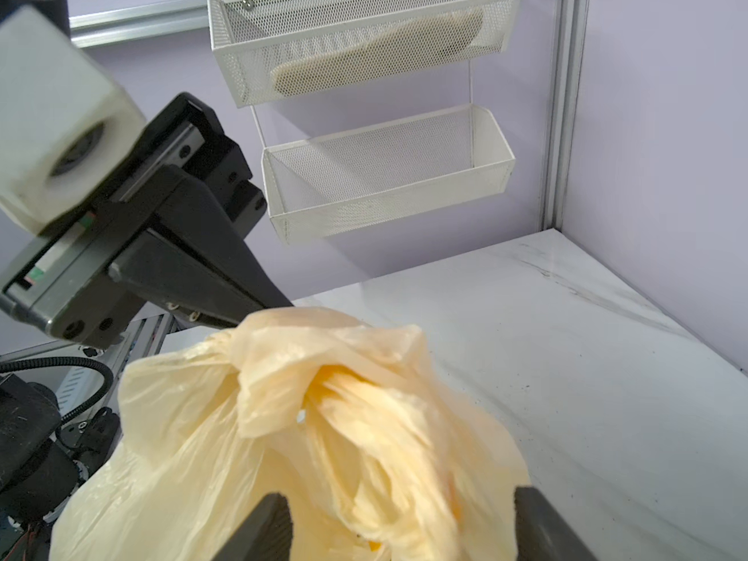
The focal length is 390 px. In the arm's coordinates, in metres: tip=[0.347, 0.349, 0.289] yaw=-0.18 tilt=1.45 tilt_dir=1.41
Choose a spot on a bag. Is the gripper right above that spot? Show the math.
Bag: at (308, 406)
Where the gripper would land: (391, 508)
Error right in the image ≈ -0.021 m
Error up in the image ≈ 0.020 m
Image right, in the arm's axes = (cos(yaw), sin(yaw)) = (cos(-0.18), sin(-0.18)) = (0.984, -0.179)
Image up, in the arm's axes = (-sin(yaw), cos(yaw)) = (0.179, 0.984)
Move = error right · image right + error up · image up = -0.021 · (0.984, -0.179) + 0.020 · (0.179, 0.984) = (-0.017, 0.023) m
New position = tip + move = (0.347, 0.349) + (-0.017, 0.023) = (0.330, 0.372) m
Distance to move = √((-0.017)² + 0.023²) = 0.029 m
Lined up (within 0.02 m)? 0.029 ≥ 0.02, so no
